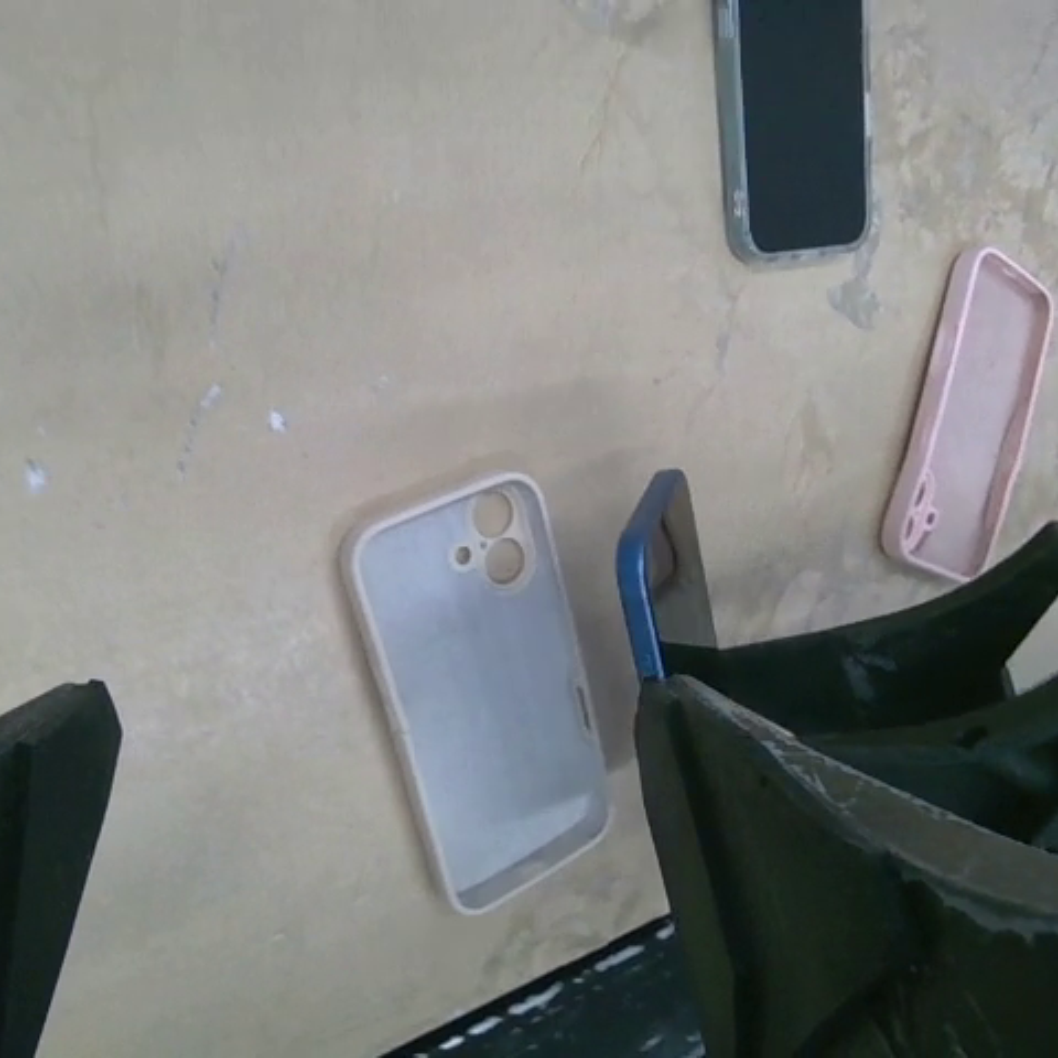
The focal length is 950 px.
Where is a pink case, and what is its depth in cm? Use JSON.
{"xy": [962, 461], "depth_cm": 45.5}
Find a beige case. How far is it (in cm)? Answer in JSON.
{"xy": [450, 563], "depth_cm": 32.5}
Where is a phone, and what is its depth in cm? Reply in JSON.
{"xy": [801, 159], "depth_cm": 36.9}
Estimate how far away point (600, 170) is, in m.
0.33
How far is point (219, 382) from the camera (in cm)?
27.7
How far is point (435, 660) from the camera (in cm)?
32.7
